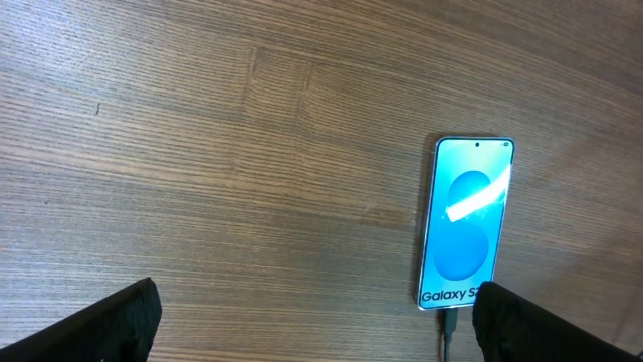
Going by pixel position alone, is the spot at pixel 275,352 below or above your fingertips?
The spot at pixel 275,352 appears below the fingertips in the camera image.
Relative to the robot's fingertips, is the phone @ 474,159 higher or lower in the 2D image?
The phone @ 474,159 is higher in the 2D image.
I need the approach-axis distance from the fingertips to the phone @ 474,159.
The remaining forward travel before the fingers are even with the phone @ 474,159 is 163 mm.
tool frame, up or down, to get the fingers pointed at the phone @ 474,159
In gripper coordinates, pointing straight at the phone @ 474,159 requires the gripper to move down.
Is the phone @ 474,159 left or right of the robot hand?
With the gripper as reference, the phone @ 474,159 sits to the right.
